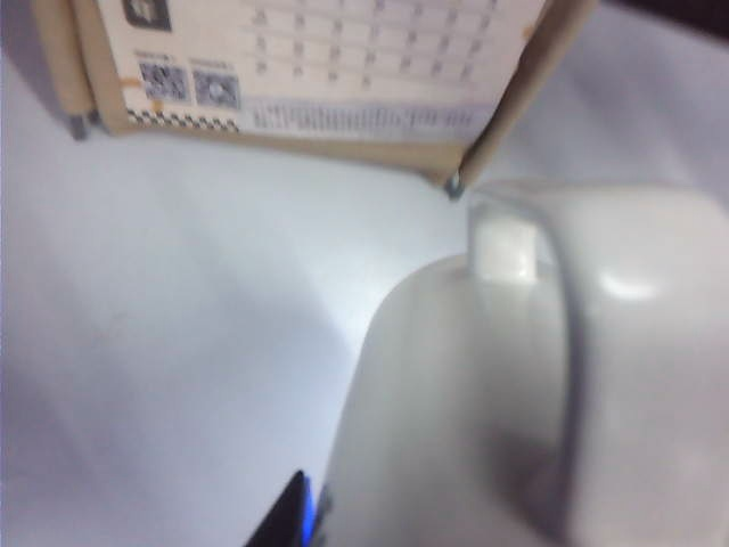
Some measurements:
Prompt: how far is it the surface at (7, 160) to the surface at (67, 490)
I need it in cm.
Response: 14.8 cm

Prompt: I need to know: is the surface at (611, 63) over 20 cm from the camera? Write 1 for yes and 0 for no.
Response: 1

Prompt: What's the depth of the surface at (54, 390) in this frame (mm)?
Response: 226 mm

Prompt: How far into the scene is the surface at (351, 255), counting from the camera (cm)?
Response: 27.1 cm

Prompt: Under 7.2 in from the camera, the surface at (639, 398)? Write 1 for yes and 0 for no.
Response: 1

